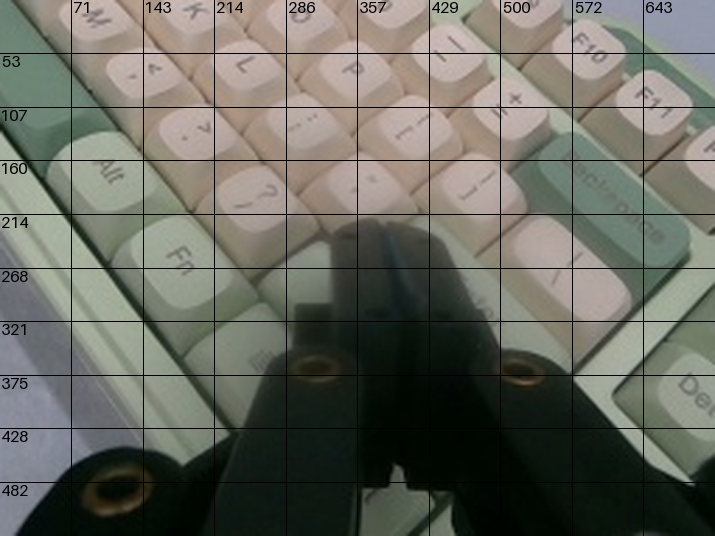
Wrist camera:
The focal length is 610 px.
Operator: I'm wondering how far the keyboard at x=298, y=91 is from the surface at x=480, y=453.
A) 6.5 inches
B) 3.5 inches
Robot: B
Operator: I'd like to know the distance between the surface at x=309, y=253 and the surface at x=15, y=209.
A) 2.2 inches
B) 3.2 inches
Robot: A
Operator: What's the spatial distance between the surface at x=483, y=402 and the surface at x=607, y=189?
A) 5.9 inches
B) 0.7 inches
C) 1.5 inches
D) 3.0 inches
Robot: D
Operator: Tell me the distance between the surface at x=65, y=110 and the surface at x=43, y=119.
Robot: 0.2 inches.
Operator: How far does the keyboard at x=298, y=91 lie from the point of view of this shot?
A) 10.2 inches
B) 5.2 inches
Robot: B
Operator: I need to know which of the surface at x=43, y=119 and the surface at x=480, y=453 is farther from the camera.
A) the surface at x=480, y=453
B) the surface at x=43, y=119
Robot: B
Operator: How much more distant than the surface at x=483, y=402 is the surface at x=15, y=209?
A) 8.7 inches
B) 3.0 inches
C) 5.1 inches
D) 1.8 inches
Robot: D
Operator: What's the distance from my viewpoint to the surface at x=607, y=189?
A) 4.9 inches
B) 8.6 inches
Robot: A
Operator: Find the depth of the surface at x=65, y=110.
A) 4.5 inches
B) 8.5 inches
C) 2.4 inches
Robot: A
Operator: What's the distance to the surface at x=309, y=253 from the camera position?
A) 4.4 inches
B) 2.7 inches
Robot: A
